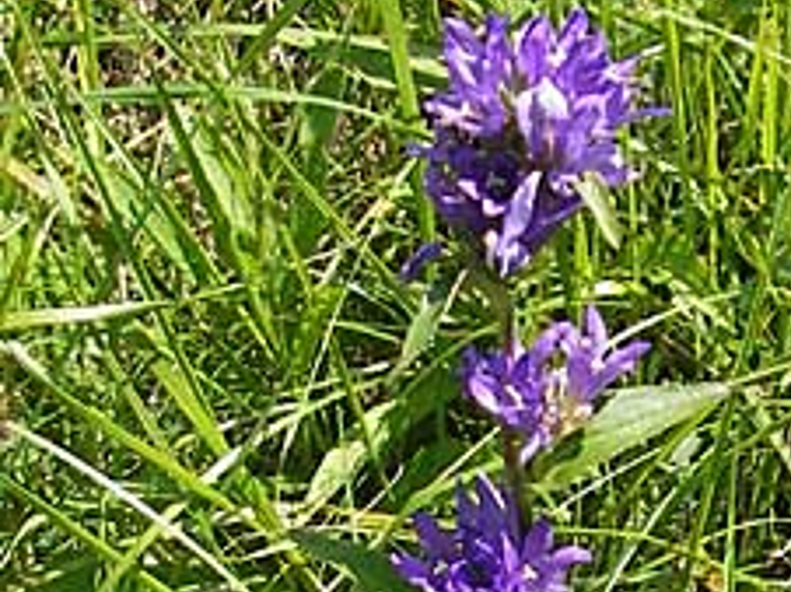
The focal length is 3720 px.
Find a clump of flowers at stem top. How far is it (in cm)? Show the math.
Position in the image: (523, 131)
Edge pixels: (481, 257), (579, 8)
Apparent span = √((579 - 481)² + (257 - 8)²) = 268 px
Actual span ≈ 5.8 cm
Distance = focal length · actual span / apparent span = 3720 · 5.8 / 268 = 80.5 cm
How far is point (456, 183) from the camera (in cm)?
81.2
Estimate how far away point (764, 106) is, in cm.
107.5
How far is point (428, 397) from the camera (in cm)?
107.6
